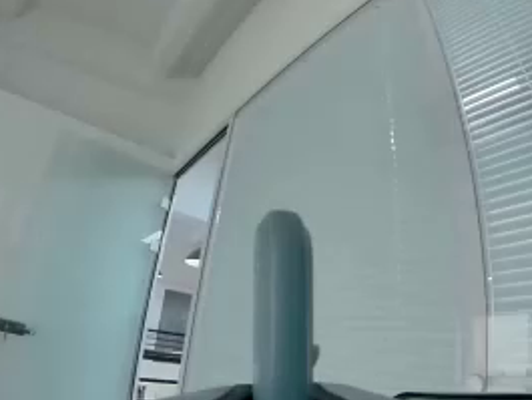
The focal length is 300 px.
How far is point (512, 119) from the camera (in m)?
0.498
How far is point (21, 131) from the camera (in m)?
1.710
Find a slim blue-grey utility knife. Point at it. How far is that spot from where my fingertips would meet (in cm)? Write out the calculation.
Where the fingertips would meet: pixel (296, 380), depth ≈ 11.0 cm
Slim blue-grey utility knife: pixel (284, 338), depth ≈ 9.8 cm
Forward = object depth - fingertip depth = 9.8 - 11.0 = -1.2 cm
Right of the fingertips ≈ -0.5 cm
Down from the fingertips ≈ -2.1 cm
Distance = √(forward² + right² + down²) = √((-1.2)² + (-0.5)² + (-2.1)²) = 2.5 cm
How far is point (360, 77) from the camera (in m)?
0.915
